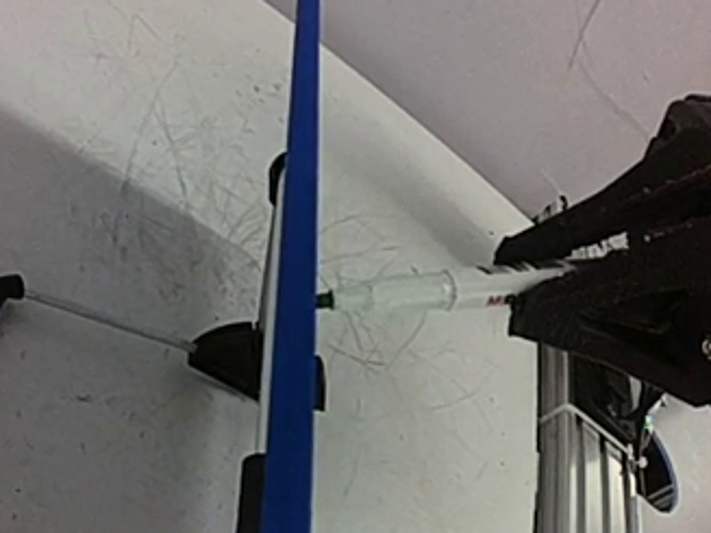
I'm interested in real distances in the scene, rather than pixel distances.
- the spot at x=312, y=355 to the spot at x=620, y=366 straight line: 130 mm
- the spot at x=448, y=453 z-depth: 433 mm
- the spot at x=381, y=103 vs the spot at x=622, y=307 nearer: the spot at x=622, y=307
